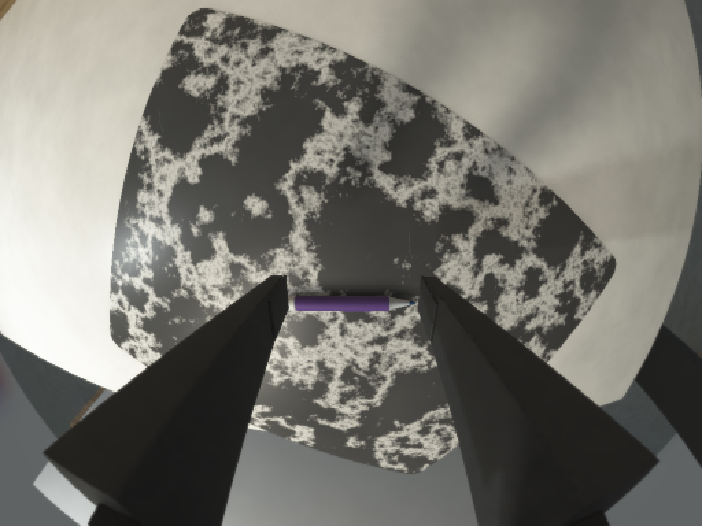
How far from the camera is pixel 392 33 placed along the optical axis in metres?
0.129

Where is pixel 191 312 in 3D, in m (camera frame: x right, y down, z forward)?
(-0.125, 0.039, 0.202)

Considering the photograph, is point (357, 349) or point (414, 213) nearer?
point (414, 213)

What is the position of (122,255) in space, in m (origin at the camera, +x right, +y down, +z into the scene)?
(-0.188, -0.006, 0.187)

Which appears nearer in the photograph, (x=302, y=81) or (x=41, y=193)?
(x=302, y=81)

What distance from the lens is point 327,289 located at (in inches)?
7.41

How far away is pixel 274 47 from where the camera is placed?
13.3cm

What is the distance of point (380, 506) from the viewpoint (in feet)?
1.405

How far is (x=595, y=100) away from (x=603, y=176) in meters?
0.055

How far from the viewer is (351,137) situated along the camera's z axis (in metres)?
0.153

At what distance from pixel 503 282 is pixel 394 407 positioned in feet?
0.455

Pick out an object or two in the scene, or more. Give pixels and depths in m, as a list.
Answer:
- pen (346, 303): 0.181 m

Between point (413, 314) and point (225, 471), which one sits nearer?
point (225, 471)

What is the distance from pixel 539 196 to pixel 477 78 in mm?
84

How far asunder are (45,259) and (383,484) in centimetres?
68.0

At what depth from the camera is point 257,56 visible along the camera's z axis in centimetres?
13.5

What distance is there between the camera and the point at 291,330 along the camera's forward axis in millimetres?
202

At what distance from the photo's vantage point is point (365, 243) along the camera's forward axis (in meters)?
0.175
